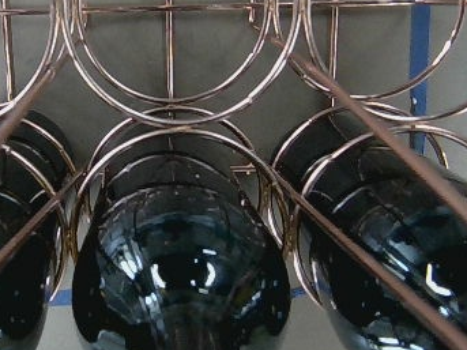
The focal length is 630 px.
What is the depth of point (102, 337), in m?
0.185
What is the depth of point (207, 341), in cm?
15.5
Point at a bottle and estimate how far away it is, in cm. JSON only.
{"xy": [180, 278], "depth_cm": 17.6}
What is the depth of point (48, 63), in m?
0.318
